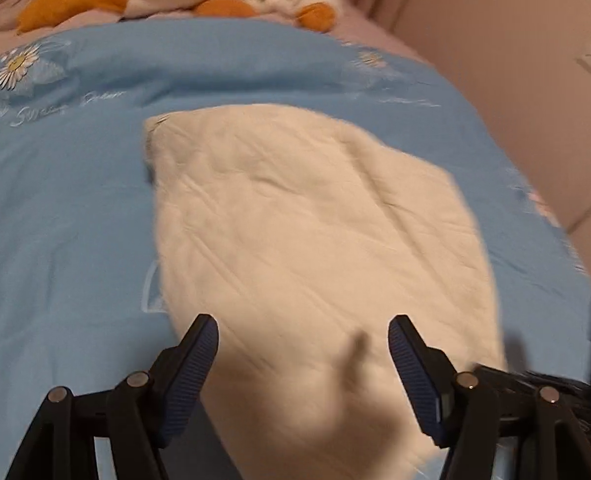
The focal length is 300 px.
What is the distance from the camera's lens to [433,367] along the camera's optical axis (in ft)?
0.259

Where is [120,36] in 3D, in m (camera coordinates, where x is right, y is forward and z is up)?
(-0.229, 0.277, 0.262)

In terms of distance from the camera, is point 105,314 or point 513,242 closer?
point 105,314

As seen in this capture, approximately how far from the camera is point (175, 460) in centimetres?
13.5

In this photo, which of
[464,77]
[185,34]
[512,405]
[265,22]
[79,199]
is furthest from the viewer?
[464,77]

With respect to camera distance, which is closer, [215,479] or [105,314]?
[215,479]

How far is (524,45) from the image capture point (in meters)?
0.700

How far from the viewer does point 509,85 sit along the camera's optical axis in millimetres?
829

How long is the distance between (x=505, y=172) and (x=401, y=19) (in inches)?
44.08

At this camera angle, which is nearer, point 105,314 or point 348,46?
point 105,314

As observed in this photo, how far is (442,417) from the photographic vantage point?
0.205 feet

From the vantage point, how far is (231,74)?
0.341 meters

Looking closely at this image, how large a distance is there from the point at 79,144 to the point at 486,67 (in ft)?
4.290

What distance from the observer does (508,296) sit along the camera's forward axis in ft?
0.964

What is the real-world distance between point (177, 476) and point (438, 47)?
1519 mm

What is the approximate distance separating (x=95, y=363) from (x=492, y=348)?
30.1 centimetres

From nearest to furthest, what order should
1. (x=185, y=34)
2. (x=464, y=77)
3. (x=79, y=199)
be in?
(x=79, y=199) → (x=185, y=34) → (x=464, y=77)

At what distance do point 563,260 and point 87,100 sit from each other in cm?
79.3

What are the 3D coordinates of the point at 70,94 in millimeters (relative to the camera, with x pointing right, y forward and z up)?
(-274, 260, 176)

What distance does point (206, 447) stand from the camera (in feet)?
0.479

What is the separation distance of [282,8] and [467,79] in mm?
931

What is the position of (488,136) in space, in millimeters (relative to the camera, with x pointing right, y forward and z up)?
(444, 569, 242)

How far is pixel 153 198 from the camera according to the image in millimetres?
245
